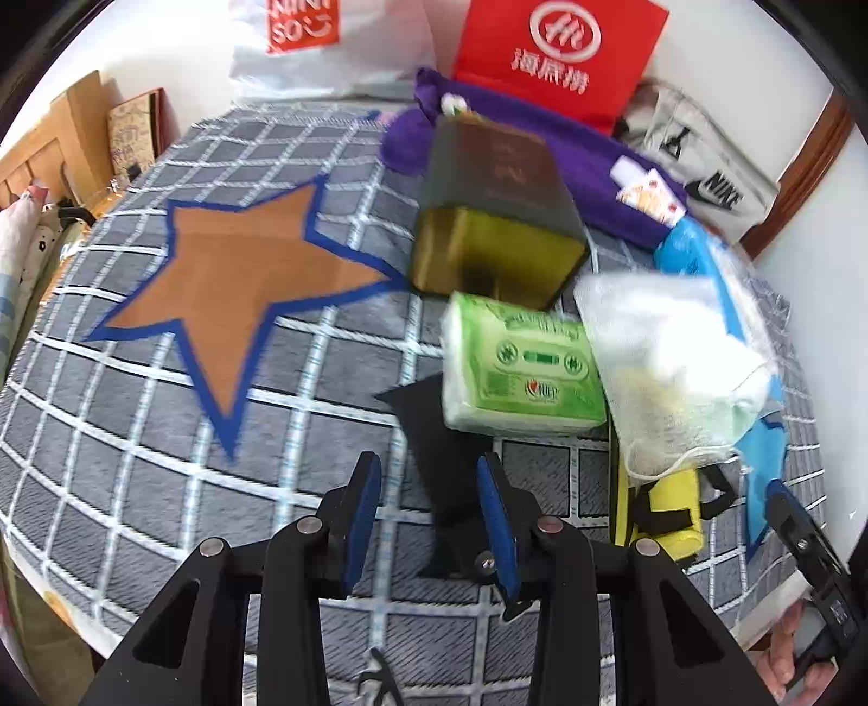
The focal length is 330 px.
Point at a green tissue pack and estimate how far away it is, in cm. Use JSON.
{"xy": [521, 369], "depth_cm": 13.1}
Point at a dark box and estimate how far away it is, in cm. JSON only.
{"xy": [493, 212], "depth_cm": 12.2}
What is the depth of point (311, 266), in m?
0.167
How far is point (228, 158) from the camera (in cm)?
20.2
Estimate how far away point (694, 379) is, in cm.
12.4
